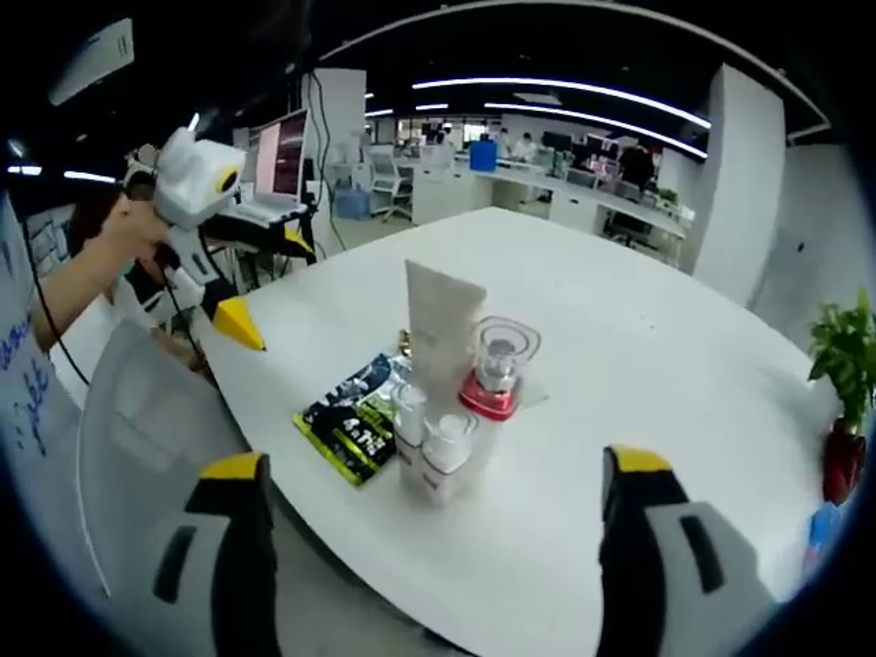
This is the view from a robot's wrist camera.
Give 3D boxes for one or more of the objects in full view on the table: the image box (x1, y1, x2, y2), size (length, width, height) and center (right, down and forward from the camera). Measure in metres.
small white bottle: [422, 415, 472, 505], [0.029, 0.024, 0.116], [0.005, 0.107, 0.191] m

